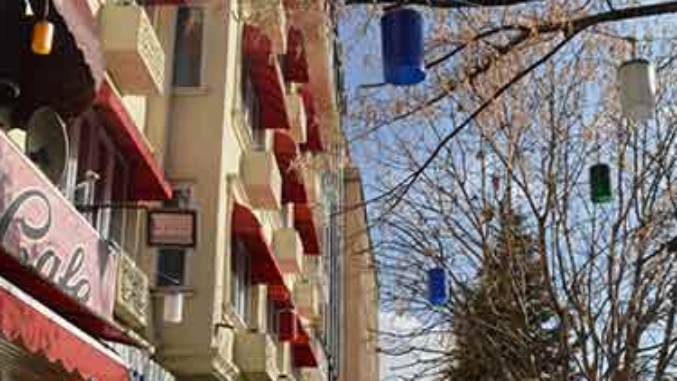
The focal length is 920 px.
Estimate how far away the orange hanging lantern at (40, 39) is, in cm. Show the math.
Opposite edges: (43, 18), (41, 55)
Actual size ≈ 32.3 cm
Apparent size = √((43 - 41)² + (55 - 18)²) = 37 px
Distance from the camera = focal length · actual size / apparent size = 920 · 32.3 / 37 = 803.1 cm
